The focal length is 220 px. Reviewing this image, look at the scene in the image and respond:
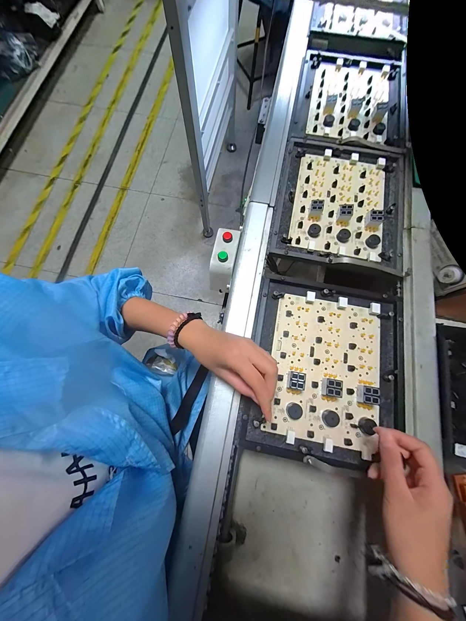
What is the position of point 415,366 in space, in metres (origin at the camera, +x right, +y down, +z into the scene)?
(0.281, 0.086, 0.342)

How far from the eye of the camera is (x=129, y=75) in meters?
1.51

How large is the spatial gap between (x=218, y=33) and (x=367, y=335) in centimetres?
123.8

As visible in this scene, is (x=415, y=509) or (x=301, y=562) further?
(x=301, y=562)

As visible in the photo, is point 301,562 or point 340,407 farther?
point 301,562

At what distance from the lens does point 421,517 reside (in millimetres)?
209

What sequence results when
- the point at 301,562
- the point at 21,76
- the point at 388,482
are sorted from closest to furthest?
the point at 388,482
the point at 301,562
the point at 21,76

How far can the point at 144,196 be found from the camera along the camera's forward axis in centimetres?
129.0

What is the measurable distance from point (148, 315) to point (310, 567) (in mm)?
497

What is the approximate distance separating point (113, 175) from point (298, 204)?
137.9 cm

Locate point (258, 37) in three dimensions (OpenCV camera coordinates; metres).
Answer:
(0.145, -1.542, 1.258)

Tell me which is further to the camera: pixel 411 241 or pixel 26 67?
pixel 26 67

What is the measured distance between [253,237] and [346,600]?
0.61m

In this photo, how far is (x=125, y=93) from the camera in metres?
1.44

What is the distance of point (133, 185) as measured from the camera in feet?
4.31

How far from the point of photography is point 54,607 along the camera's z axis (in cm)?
13.1

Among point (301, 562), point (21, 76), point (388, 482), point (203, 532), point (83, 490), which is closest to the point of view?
point (83, 490)

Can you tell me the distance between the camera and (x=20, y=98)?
1342mm

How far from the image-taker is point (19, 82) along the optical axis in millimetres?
1321

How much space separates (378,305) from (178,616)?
0.49m

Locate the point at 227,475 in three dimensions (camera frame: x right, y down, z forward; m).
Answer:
(-0.008, 0.232, 0.311)

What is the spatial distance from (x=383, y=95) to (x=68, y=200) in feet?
5.09

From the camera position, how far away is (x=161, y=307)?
38.8 cm
